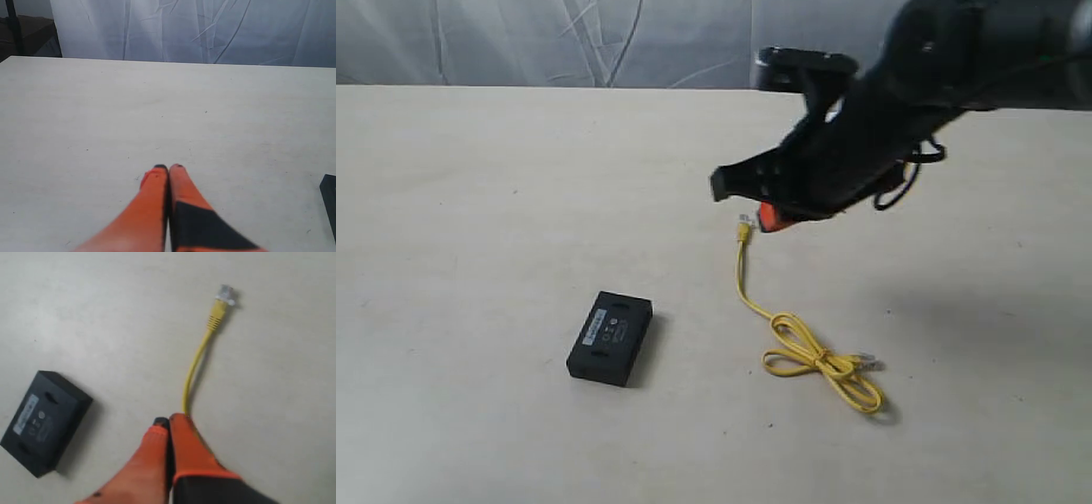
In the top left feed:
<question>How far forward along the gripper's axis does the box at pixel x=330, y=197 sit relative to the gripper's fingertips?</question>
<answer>157 millimeters</answer>
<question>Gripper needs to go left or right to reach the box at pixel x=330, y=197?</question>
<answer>right</answer>
